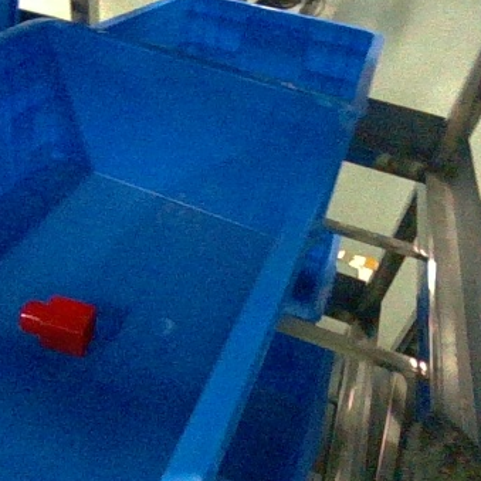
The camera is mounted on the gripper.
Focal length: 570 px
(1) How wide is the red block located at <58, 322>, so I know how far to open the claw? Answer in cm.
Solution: 4.3 cm
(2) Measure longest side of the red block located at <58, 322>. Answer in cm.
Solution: 6.2 cm or so.
